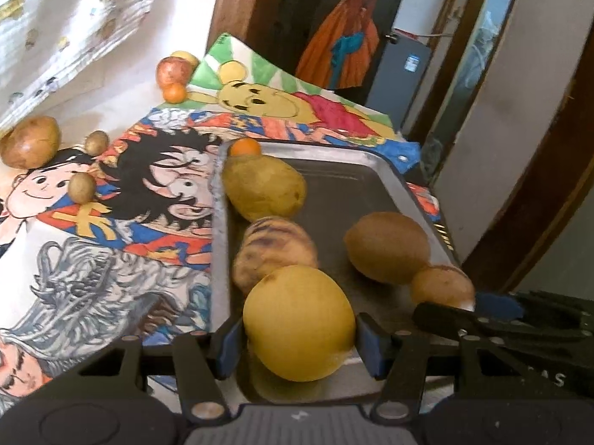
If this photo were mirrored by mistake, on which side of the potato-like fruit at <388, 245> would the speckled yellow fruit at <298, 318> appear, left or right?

right

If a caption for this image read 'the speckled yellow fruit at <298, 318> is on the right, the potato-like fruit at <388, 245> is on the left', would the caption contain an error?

yes

